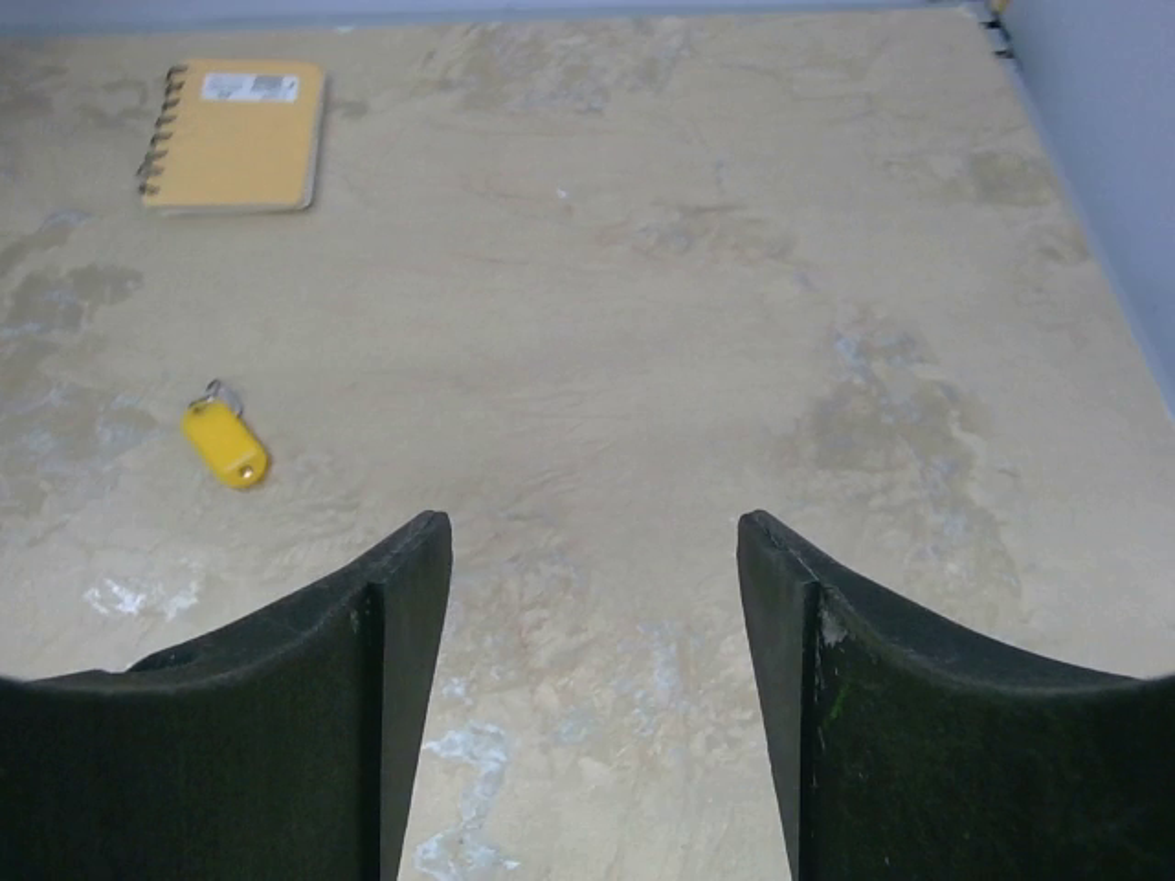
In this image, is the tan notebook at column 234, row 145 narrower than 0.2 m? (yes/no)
yes
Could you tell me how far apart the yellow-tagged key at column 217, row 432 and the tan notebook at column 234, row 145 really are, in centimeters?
16.8 cm
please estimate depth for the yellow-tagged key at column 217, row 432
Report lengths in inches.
12.5 in
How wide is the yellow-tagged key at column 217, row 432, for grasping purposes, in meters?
0.023 m
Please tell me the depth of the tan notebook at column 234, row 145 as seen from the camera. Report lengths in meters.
0.380 m
